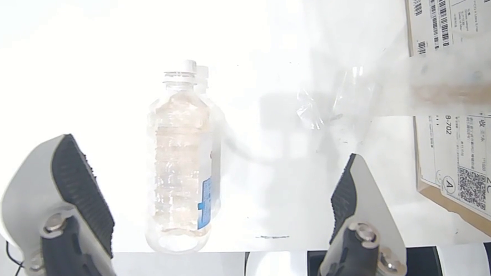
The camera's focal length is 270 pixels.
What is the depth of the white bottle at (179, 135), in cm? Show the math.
Real size ≈ 17.6 cm
Edges: (178, 252), (181, 63)
Size in pixels = sqrt((181 - 178)^2 + (252 - 63)^2) = 189 px
Distance from the camera = focal length * real size / size in pixels = 270 * 17.6 / 189 = 25.1 cm
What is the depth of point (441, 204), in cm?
23.4
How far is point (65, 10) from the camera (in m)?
0.28
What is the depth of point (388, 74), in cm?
25.5
